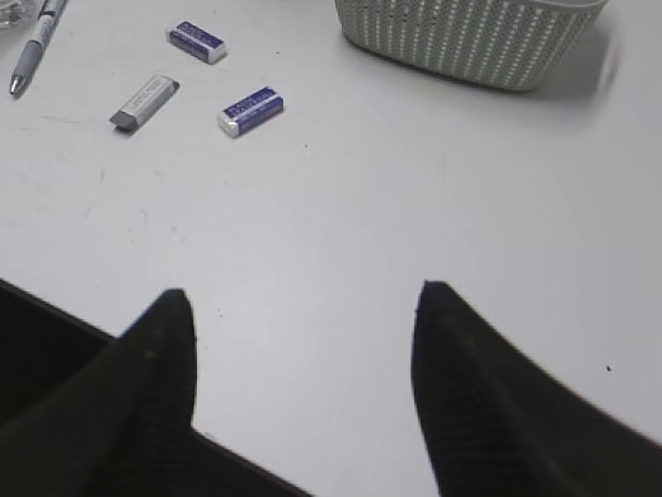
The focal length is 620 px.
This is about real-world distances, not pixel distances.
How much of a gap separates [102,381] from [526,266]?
1.132 feet

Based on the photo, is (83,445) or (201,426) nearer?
(83,445)

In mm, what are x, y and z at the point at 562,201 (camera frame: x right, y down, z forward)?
(155, -32, 424)

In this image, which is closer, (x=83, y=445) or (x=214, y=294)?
(x=83, y=445)

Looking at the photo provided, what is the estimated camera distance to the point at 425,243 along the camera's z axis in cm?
40.0

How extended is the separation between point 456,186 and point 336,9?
0.179 m

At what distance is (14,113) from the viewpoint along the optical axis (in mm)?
445

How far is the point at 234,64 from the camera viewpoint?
1.589ft

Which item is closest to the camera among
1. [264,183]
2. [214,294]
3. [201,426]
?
[201,426]

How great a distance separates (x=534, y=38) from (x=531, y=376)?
0.390 meters

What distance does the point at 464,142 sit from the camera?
450mm

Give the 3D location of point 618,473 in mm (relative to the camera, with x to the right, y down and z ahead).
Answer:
(29, 23, 67)

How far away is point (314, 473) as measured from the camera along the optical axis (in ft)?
1.059

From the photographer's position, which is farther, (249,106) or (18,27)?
(18,27)

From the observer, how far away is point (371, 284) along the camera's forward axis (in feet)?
1.252

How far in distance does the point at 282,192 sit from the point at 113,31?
21.9 cm

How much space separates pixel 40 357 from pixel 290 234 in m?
0.893

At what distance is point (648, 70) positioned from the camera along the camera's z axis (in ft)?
1.650

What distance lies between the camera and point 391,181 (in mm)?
427

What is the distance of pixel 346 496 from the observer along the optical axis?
0.318 metres

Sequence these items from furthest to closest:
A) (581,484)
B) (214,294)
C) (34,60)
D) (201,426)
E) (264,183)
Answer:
(34,60), (264,183), (214,294), (201,426), (581,484)

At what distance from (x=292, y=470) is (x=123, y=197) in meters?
0.206

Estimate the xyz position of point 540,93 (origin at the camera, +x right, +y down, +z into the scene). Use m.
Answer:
(0.162, -0.120, 0.483)
